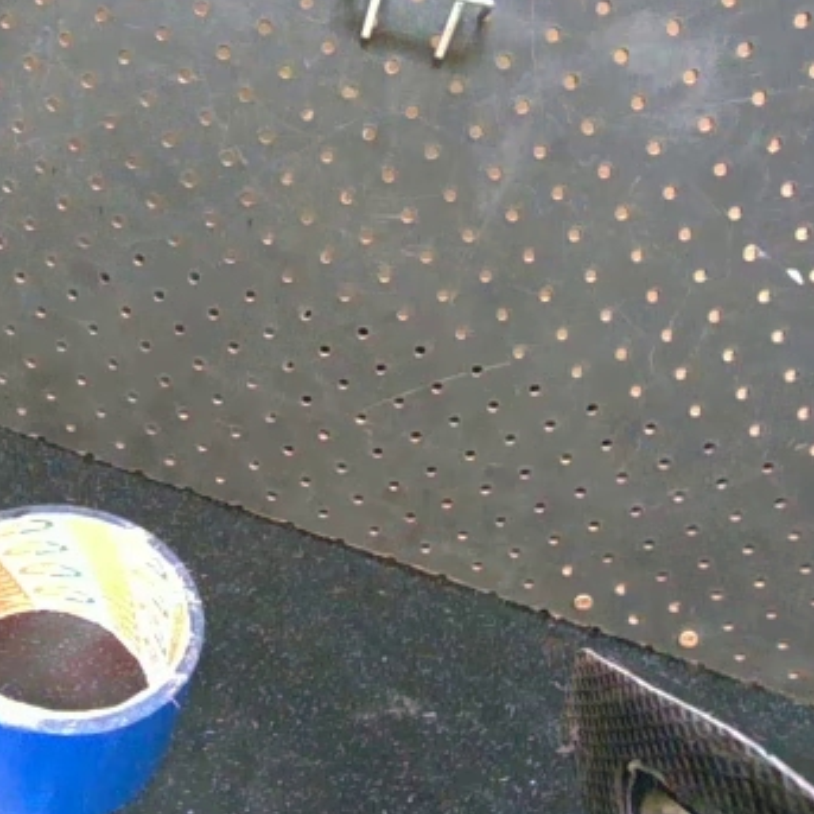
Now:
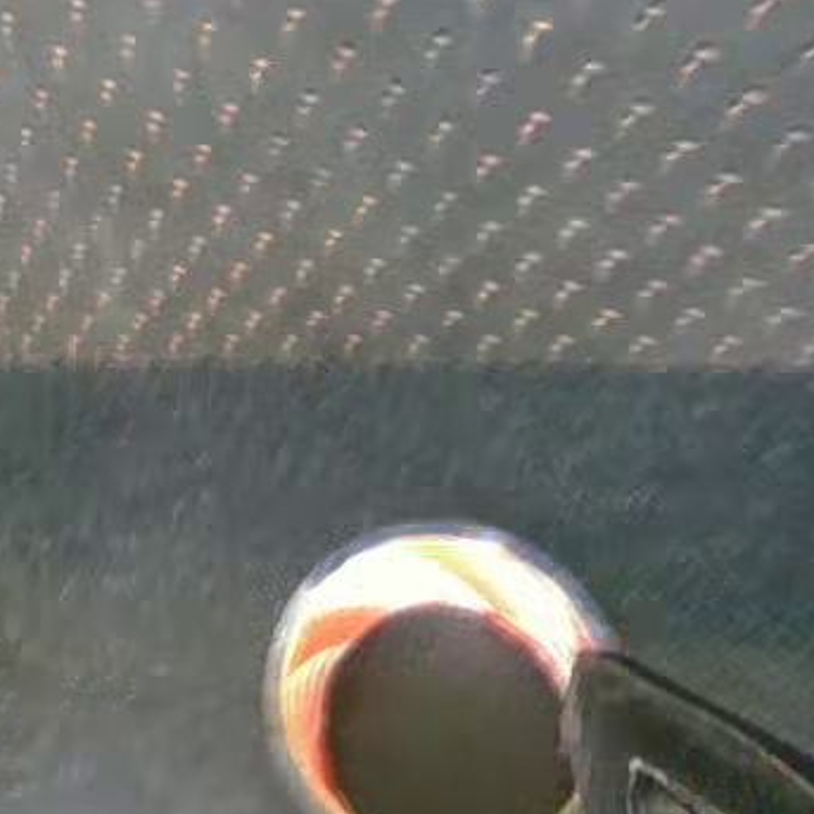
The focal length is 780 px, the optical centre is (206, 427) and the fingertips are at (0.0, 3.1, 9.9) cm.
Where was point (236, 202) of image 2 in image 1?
[37, 273]
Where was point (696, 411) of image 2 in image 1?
[305, 555]
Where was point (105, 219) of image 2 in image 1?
out of view
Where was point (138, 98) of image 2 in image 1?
[4, 167]
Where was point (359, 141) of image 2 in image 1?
[142, 263]
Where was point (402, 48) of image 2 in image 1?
[190, 214]
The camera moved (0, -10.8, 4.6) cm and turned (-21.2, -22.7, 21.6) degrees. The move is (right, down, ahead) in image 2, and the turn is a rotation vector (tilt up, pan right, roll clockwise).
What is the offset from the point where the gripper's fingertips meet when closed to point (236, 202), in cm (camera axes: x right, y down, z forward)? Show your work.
Match in image 1: (37, 273)
Lens distortion: small
Without the rotation = (37, 273) rotated by (21.2, 22.7, -21.6) degrees = (234, -29)
Disparity in y = -29 − 202 = -231 px
Pixels from centre = -29 − 427 = -456 px
Depth = (focal length × move down − pixels from centre × move ahead) ÷ disparity = (780 × (-10.8) − (-456) × 4.6) ÷ (-231) = (-8424 − (-2097.6)) ÷ (-231) = -6326.4 ÷ (-231) = 27.4 cm
Right of the camera = (x − centre x) × depth ÷ focal length = (236 − 206) × 27.4 ÷ 780 = 1.1 cm
Down from the camera = (y − centre y) × depth ÷ focal length = (202 − 427) × 27.4 ÷ 780 = -7.9 cm
Offset = (right, down, depth) − fingertips = (1.1, -7.9, 27.4) − (0.0, 3.1, 9.9) = (1.1, -11.0, 17.5) cm
Is that point where the fingertips would close? no
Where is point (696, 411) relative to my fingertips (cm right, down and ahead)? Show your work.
Match in image 1: (305, 555)
Lens distortion: small
Without the rotation = (305, 555) rotated by (21.2, 22.7, -21.6) degrees = (646, 143)
Disparity in y = 143 − 411 = -268 px
Pixels from centre = 143 − 427 = -284 px
Depth = (focal length × move down − pixels from centre × move ahead) ÷ disparity = (780 × (-10.8) − (-284) × 4.6) ÷ (-268) = (-8424 − (-1306.4)) ÷ (-268) = -7117.6 ÷ (-268) = 26.6 cm
Right of the camera ≈ 16.9 cm
Down from the camera ≈ -0.6 cm
Offset = (right, down, depth) − fingertips = (16.9, -0.6, 26.6) − (0.0, 3.1, 9.9) = (16.9, -3.7, 16.7) cm
Is that point where the fingertips would close? no
